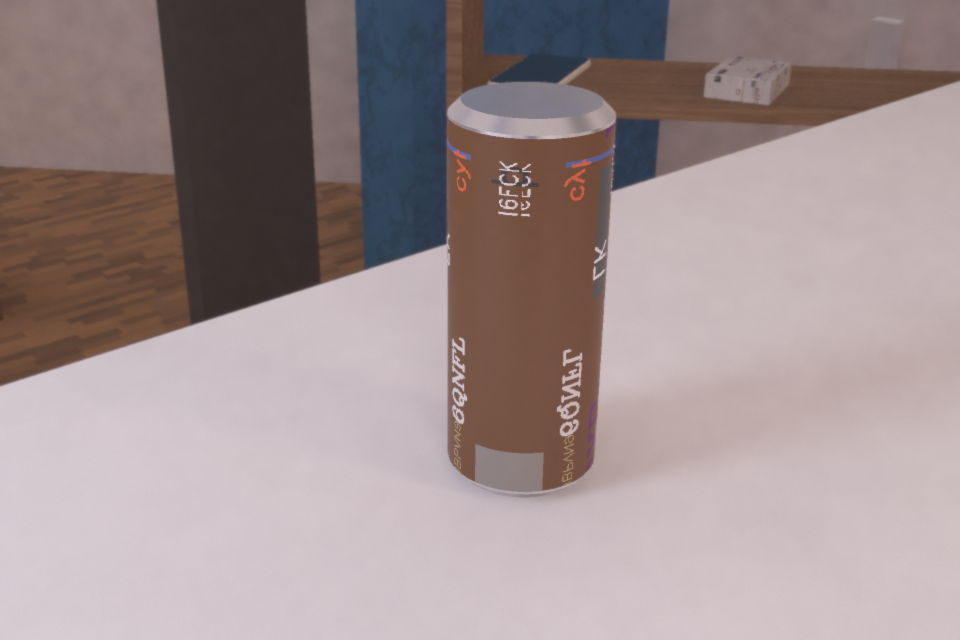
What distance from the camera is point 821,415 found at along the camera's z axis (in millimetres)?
454

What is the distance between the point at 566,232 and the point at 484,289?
3.2 cm

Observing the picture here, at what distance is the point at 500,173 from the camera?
0.348 m

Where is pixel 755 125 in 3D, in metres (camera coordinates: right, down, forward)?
(0.649, -0.458, 2.727)

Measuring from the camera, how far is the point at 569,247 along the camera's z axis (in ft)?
1.180

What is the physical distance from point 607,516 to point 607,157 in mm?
121

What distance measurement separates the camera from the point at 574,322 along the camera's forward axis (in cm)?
37.3

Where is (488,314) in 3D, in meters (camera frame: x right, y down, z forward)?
(0.003, -0.002, 0.370)

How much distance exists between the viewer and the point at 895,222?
65.0 centimetres

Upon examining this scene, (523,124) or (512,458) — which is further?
(512,458)

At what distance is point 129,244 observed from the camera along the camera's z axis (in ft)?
8.259

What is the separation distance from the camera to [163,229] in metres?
2.601

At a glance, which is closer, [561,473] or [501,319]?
[501,319]

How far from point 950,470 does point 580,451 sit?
13.8 cm

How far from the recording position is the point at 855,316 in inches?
21.16

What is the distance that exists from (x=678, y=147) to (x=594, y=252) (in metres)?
2.474

